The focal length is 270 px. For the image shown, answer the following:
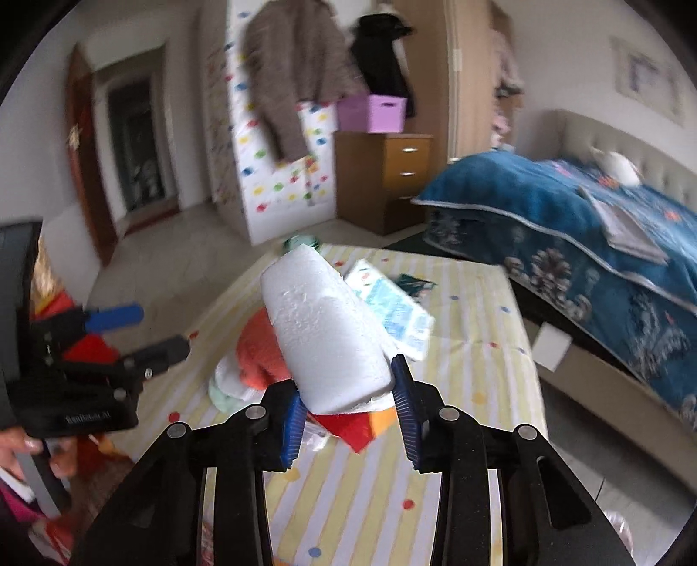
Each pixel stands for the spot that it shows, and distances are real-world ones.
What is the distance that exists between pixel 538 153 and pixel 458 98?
3.816 feet

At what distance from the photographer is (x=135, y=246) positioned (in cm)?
173.2

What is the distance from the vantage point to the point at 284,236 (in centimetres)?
156.2

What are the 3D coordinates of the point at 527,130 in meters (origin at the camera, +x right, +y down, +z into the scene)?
(1.537, -1.451, 1.648)

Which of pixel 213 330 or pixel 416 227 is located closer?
pixel 213 330

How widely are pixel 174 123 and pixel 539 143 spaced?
3.45m

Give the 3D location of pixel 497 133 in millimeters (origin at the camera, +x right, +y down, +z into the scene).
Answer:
(1177, -1321, 1645)

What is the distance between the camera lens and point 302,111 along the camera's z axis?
1230 mm

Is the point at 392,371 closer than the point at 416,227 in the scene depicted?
Yes

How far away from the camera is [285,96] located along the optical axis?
989 mm

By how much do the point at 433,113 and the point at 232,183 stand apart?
123.3 cm

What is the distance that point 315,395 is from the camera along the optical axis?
9.2cm

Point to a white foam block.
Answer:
(325, 338)

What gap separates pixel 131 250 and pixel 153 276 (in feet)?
2.74

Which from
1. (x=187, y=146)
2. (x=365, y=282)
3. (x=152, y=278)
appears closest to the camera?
(x=365, y=282)

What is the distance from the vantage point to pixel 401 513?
152 millimetres

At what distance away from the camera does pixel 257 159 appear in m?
1.23

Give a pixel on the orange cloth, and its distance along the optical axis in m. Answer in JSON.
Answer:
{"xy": [257, 344], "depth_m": 0.191}

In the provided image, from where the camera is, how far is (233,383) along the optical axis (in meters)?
0.23
